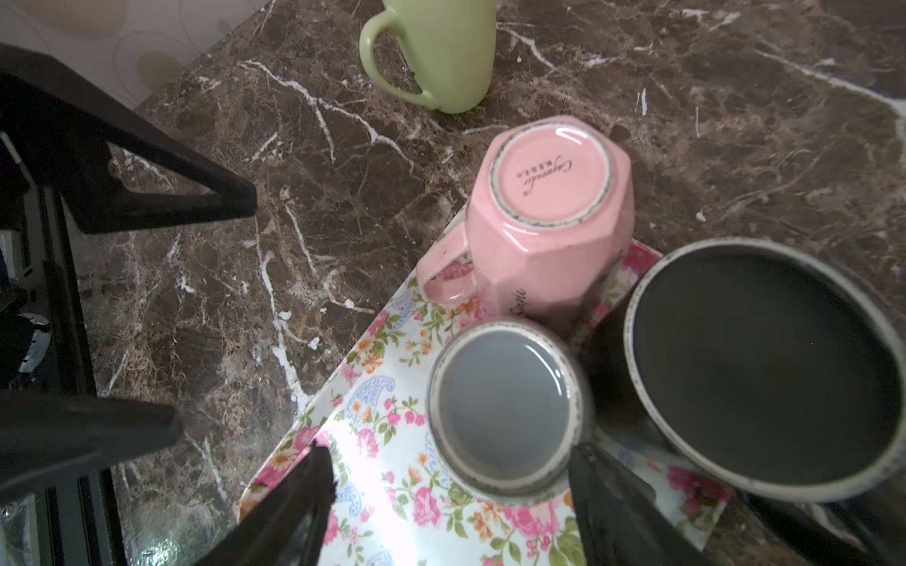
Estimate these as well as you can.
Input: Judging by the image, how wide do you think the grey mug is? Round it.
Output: 2 in.
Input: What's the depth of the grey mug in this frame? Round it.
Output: 4 in.
